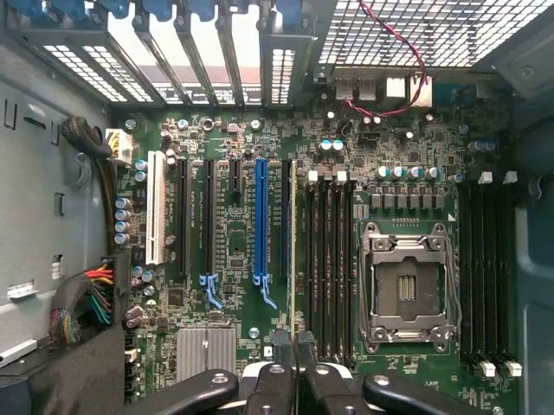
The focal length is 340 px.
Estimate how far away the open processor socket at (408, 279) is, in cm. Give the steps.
True size ≈ 8.4 cm
Endpoints: (408, 234), (408, 341)
Size in the image = 341 − 234 = 107 px
Distance = focal length × true size / size in the image = 340 × 8.4 / 107 = 26.7 cm
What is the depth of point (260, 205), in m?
0.27
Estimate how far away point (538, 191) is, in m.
0.26
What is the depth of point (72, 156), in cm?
22.3
